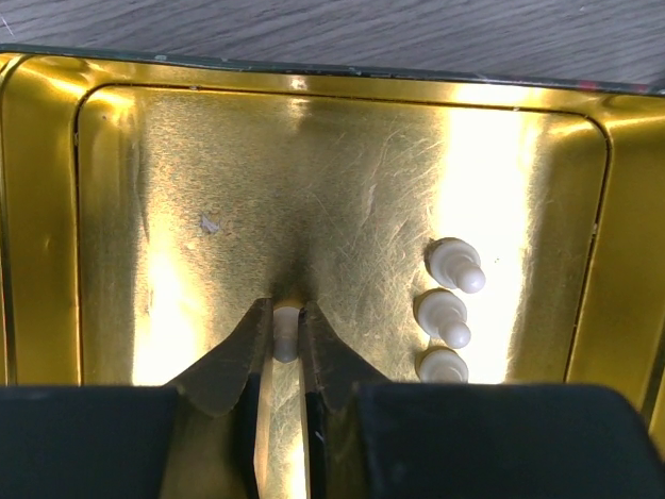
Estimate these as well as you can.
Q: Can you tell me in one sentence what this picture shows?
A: A dark two-fingered gripper is holding a small white piece over a shiny gold tray, with three similar white pegs standing to the right on the tray and a grey wood-grain surface behind it.
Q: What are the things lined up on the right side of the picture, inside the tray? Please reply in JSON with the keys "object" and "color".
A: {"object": "small pegs with rounded tips", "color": "white"}
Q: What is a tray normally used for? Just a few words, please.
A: Holding or carrying items
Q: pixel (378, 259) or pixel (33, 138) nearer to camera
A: Pixel (33, 138).
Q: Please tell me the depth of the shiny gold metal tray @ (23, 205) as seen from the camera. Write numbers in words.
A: Twelve centimetres.
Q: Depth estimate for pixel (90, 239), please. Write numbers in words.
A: Fifteen centimetres.
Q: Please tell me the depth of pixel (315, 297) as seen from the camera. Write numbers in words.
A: Sixteen centimetres.
